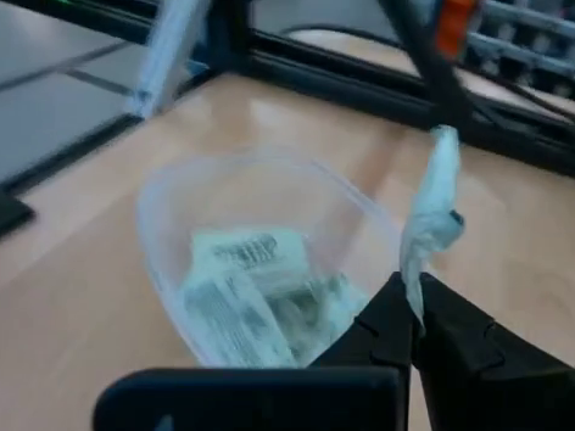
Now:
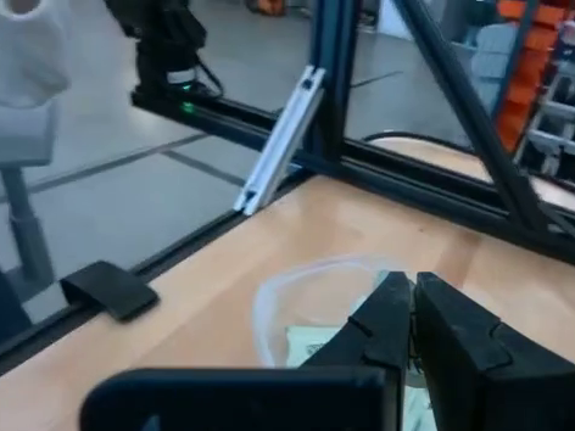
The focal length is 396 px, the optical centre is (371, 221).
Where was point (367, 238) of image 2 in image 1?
[283, 136]
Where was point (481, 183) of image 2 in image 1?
[407, 75]
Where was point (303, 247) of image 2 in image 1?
[211, 149]
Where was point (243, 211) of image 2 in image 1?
[137, 114]
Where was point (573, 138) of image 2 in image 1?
[512, 41]
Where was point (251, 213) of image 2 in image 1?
[149, 117]
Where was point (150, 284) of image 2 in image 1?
[21, 198]
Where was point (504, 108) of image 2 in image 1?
[444, 9]
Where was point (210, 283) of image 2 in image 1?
[99, 192]
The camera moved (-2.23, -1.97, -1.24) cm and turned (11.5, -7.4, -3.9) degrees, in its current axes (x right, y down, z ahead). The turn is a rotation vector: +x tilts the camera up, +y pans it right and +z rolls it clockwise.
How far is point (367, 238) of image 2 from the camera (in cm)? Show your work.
In image 1: (283, 136)
Lens distortion: small
Corrected for the turn = (283, 136) rotated by (-11.5, 7.4, 3.9) degrees = (340, 214)
Disparity in x = 340 − 367 = -27 px
Pixels from centre = 340 − 371 = -31 px
Depth = (focal length × move right − pixels from centre × move ahead) ÷ disparity = (396 × (-2.23) − (-31) × (-1.24)) ÷ (-27) = (-883.08 − 38.44) ÷ (-27) = -921.52 ÷ (-27) = 34.1 cm
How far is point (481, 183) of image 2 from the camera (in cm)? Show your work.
In image 1: (407, 75)
Lens distortion: small
Corrected for the turn = (407, 75) rotated by (-11.5, 7.4, 3.9) degrees = (463, 162)
Disparity in y = 162 − 183 = -21 px
Pixels from centre = 162 − 221 = -59 px
Depth = (focal length × move down − pixels from centre × move ahead) ÷ disparity = (396 × (-1.97) − (-59) × (-1.24)) ÷ (-21) = (-780.12 − 73.16) ÷ (-21) = -853.28 ÷ (-21) = 40.6 cm
